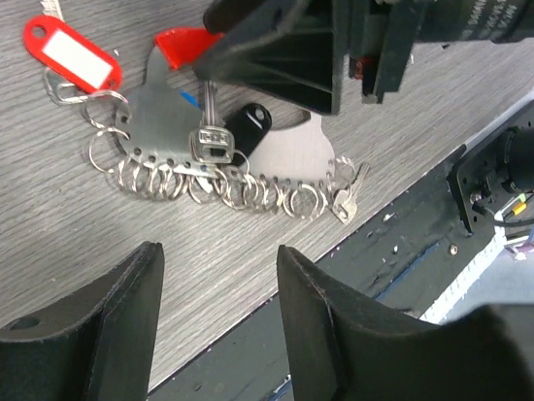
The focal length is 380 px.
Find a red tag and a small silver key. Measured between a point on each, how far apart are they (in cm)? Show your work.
Red tag: pixel (50, 40), depth ≈ 18.0 cm
Small silver key: pixel (345, 209), depth ≈ 28.3 cm
Difference across the image ≈ 18.9 cm
Depth difference = 28.3 − 18.0 = 10.3 cm
Total distance = √(difference across the image² + depth difference²) = √(18.9² + 10.3²) = 21.5 cm
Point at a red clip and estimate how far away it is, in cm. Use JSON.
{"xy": [183, 45], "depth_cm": 21.2}
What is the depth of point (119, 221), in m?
0.200
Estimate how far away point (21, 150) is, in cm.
17.7
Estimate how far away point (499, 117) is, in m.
0.395
